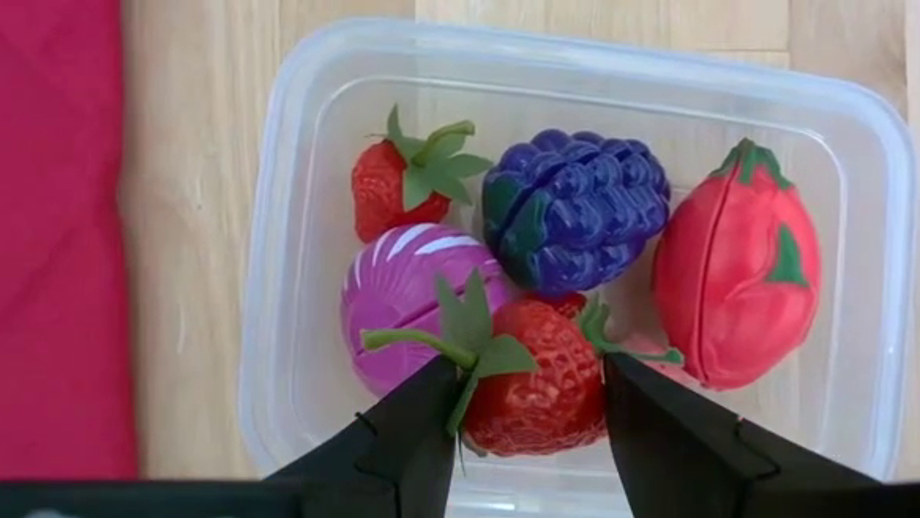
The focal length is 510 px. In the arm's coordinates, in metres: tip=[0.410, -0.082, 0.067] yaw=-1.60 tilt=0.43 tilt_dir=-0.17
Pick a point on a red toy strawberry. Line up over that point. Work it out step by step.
Red toy strawberry: at (526, 352)
Going straight down, the gripper lands at: (529, 373)
Error right in the picture ≈ -0.004 m
Error up in the picture ≈ 0.006 m
Picture right, in the arm's axes = (cos(yaw), sin(yaw)) = (cos(-1.60), sin(-1.60)) = (-0.029, -1.000)
Picture up, in the arm's axes = (-sin(yaw), cos(yaw)) = (1.000, -0.029)
Move = error right × picture right + error up × picture up = -0.004 × (-0.029, -1.000) + 0.006 × (1.000, -0.029) = (0.006, 0.004) m
New position = tip + move = (0.410, -0.082) + (0.006, 0.004) = (0.416, -0.078) m
Distance to move = √(0.006² + 0.004²) = 0.007 m
Lined up to begin with (within 0.02 m)? 0.007 < 0.02, so yes
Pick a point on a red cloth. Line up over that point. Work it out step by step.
Red cloth: at (52, 357)
Going straight down, the gripper lands at: (529, 373)
Error right in the picture ≈ -0.148 m
Error up in the picture ≈ -0.002 m
Picture right, in the arm's axes = (cos(yaw), sin(yaw)) = (cos(-1.60), sin(-1.60)) = (-0.029, -1.000)
Picture up, in the arm's axes = (-sin(yaw), cos(yaw)) = (1.000, -0.029)
Move = error right × picture right + error up × picture up = -0.148 × (-0.029, -1.000) + (-0.002) × (1.000, -0.029) = (0.002, 0.148) m
New position = tip + move = (0.410, -0.082) + (0.002, 0.148) = (0.412, 0.066) m
Distance to move = √(0.002² + 0.148²) = 0.148 m
Lined up to begin with (within 0.02 m)? 0.148 ≥ 0.02, so no
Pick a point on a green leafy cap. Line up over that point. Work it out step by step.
Green leafy cap: at (441, 166)
Going straight down, the gripper lands at: (529, 373)
Error right in the picture ≈ -0.021 m
Error up in the picture ≈ 0.055 m
Picture right, in the arm's axes = (cos(yaw), sin(yaw)) = (cos(-1.60), sin(-1.60)) = (-0.029, -1.000)
Picture up, in the arm's axes = (-sin(yaw), cos(yaw)) = (1.000, -0.029)
Move = error right × picture right + error up × picture up = -0.021 × (-0.029, -1.000) + 0.055 × (1.000, -0.029) = (0.056, 0.019) m
New position = tip + move = (0.410, -0.082) + (0.056, 0.019) = (0.466, -0.063) m
Distance to move = √(0.056² + 0.019²) = 0.059 m
Lined up to begin with (within 0.02 m)? 0.059 ≥ 0.02, so no
